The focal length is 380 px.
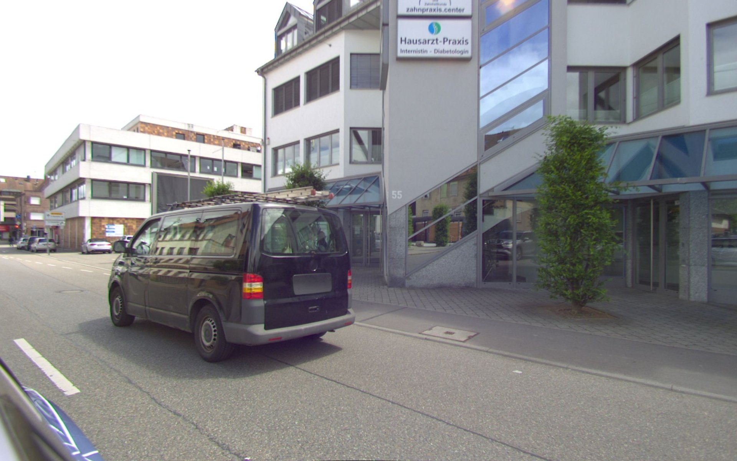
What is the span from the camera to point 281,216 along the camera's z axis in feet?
13.3

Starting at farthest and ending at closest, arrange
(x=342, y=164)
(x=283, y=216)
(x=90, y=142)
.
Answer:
(x=90, y=142) → (x=342, y=164) → (x=283, y=216)

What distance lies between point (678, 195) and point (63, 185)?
183 feet

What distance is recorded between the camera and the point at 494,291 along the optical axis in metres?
9.85

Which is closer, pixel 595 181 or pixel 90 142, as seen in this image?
pixel 595 181

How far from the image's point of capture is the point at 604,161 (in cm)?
705

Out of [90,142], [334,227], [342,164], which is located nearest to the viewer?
[334,227]

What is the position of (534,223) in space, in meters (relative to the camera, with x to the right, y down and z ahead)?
(5.17, -0.19, 11.51)

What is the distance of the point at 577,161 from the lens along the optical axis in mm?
6906

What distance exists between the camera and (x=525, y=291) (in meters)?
9.83

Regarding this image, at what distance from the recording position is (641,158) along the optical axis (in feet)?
30.1

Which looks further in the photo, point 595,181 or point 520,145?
point 520,145

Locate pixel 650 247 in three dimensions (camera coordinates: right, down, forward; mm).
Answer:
(8735, 535, 11609)

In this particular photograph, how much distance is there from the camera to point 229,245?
4.91 metres

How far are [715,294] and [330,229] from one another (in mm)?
8662

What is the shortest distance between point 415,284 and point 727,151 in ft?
23.9

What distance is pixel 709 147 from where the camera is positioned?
7754 millimetres

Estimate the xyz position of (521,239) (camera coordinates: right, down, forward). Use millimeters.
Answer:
(5184, 310, 12549)

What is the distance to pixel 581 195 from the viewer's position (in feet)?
22.6

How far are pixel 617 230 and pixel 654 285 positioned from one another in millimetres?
4025

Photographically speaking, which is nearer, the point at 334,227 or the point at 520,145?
the point at 334,227

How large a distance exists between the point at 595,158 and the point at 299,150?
1447cm

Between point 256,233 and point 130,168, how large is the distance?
42.7m
